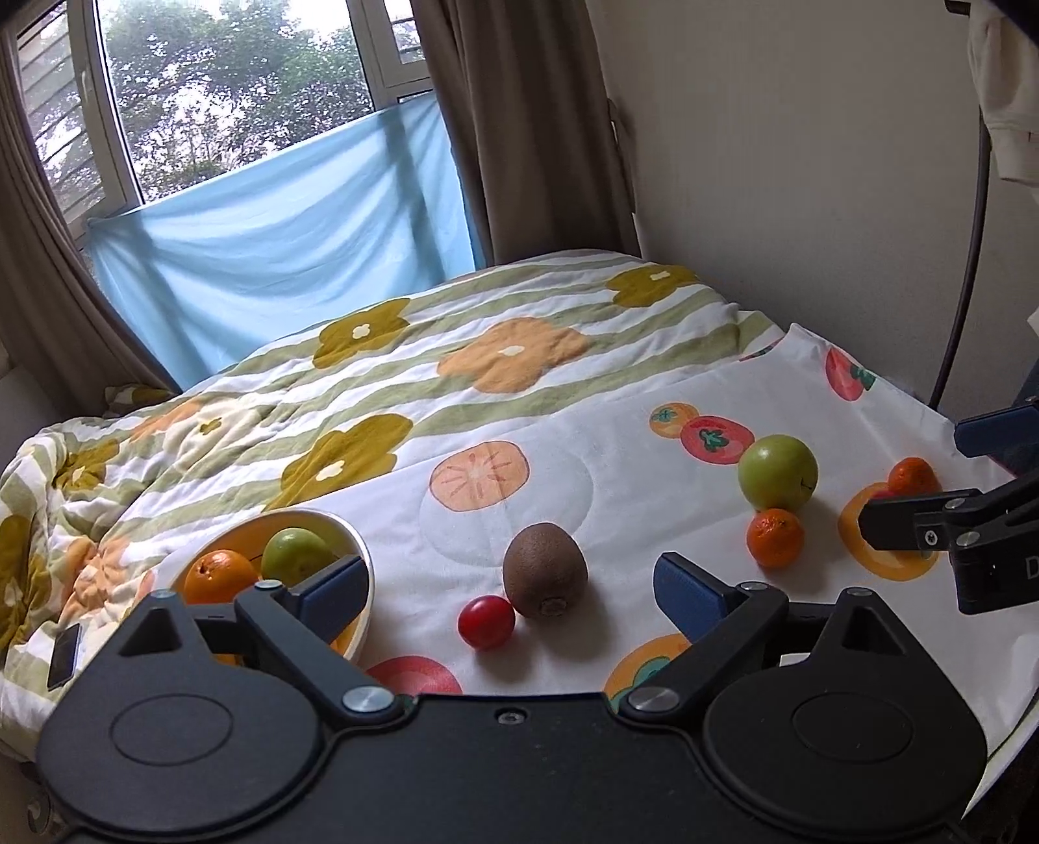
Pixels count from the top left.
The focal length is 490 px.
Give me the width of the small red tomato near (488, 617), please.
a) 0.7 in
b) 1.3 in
b
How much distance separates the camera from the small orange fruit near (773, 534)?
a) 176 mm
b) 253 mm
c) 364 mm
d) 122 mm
b
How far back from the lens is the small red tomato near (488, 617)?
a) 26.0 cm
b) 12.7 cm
a
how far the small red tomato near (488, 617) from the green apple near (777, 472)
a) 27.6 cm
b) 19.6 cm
b
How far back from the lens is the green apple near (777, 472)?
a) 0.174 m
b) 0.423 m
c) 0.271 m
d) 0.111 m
c
